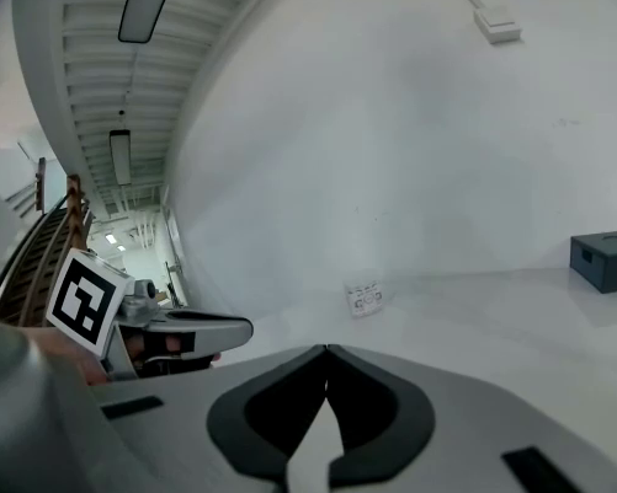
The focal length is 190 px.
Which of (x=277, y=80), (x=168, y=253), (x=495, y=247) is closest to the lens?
(x=495, y=247)

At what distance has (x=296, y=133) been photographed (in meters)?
0.624

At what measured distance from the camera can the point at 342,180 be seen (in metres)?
0.548

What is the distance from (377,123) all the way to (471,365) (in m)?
0.560

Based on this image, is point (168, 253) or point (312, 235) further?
point (168, 253)

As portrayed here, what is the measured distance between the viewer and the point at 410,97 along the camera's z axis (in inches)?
14.08

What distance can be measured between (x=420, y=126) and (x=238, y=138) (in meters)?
0.857

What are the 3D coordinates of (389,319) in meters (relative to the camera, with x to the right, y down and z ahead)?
(0.155, 0.141, 0.324)

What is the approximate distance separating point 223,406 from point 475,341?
304 mm

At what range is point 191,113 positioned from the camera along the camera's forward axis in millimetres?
1302

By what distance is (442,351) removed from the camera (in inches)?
7.78

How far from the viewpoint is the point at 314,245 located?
2.250ft

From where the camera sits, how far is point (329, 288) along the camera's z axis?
0.686 m

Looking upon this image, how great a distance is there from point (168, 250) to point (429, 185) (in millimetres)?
3950

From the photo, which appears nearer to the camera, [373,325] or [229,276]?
[373,325]

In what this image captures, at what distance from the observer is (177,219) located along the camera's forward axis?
2.096 meters

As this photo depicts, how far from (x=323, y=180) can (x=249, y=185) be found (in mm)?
452

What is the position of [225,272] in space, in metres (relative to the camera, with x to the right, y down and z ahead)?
(-0.620, 0.190, 1.343)

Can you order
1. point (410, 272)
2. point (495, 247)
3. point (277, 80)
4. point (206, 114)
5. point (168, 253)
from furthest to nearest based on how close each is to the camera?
point (168, 253) > point (206, 114) > point (277, 80) > point (410, 272) > point (495, 247)

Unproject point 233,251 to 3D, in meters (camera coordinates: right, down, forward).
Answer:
(-0.482, 0.030, 1.162)

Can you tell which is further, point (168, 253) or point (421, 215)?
point (168, 253)

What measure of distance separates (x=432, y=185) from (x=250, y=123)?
0.829 metres

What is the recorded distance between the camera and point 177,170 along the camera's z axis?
5.789 ft
